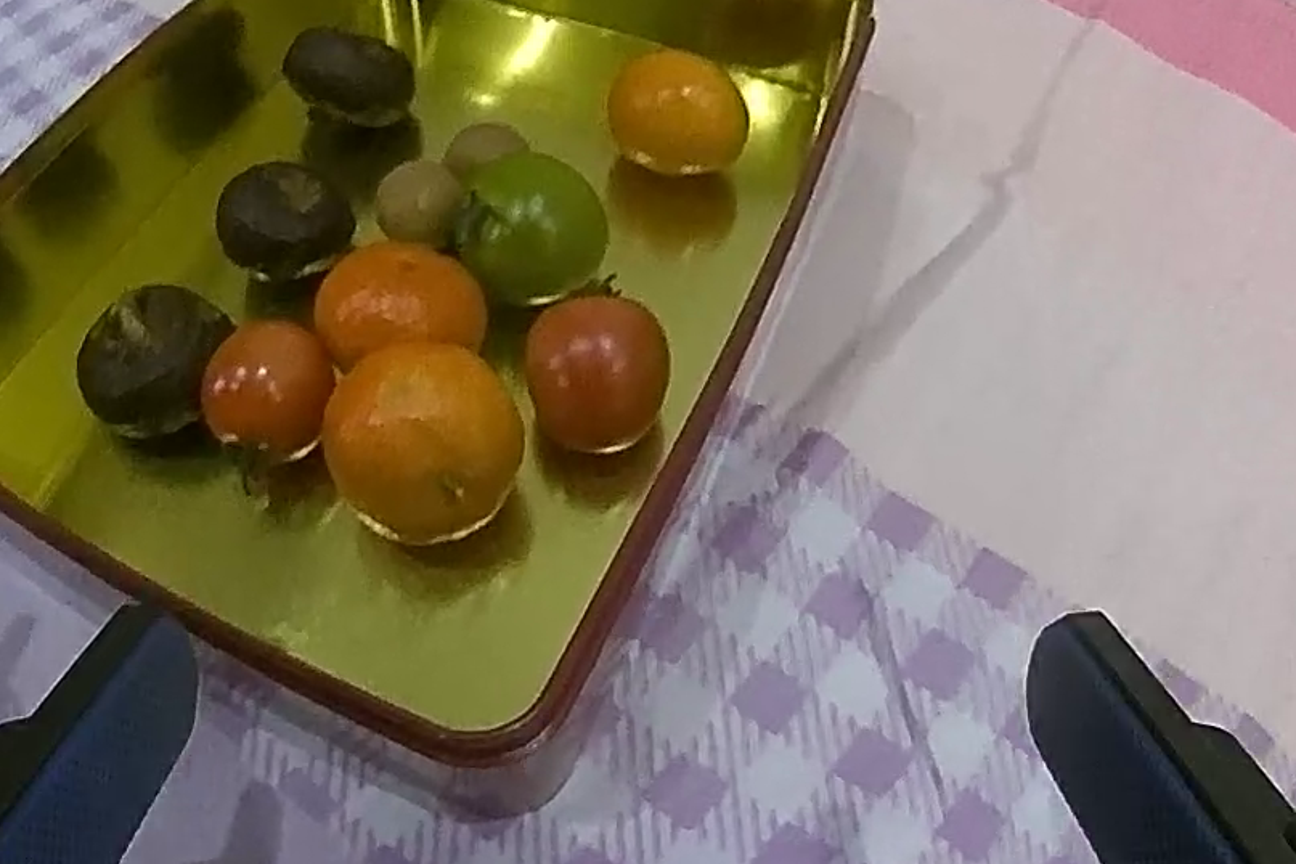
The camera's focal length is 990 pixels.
1. If you packed items into a bag while scanning the picture left to right, would the green tomato at (527,235) go in after the dark fruit at (143,358)?
yes
2. If the gripper is at the image centre, which way, left or right, must it move in the image to reach the dark fruit at (143,358)?
left
